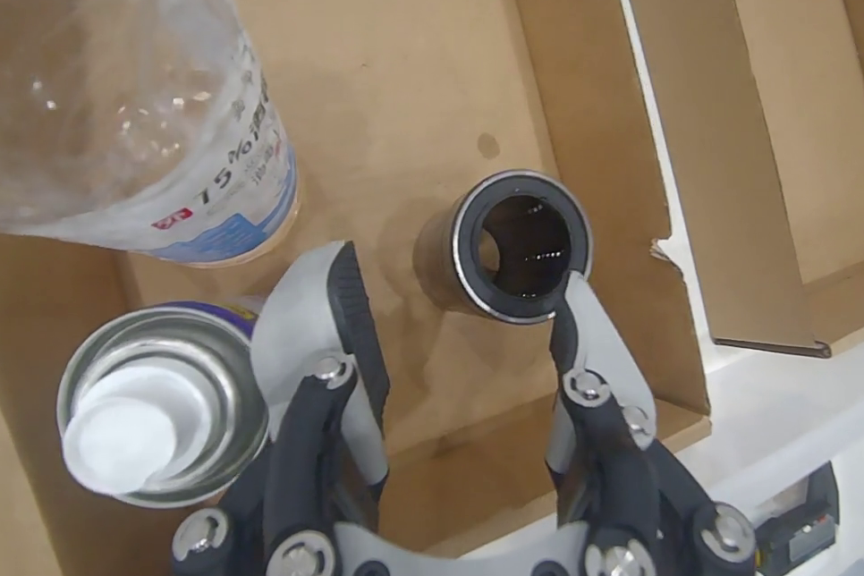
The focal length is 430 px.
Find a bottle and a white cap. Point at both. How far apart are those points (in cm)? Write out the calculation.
Bottle: at (80, 84), depth ≈ 5.1 cm
White cap: at (140, 426), depth ≈ 6.9 cm
Offset in the image plane ≈ 4.9 cm
Depth offset = 6.9 − 5.1 = 1.8 cm
Distance = √(offset in the image plane² + depth offset²) = √(4.9² + 1.8²) = 5.2 cm
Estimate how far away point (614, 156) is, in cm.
18.2
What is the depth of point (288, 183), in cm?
14.2
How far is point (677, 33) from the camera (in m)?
0.212
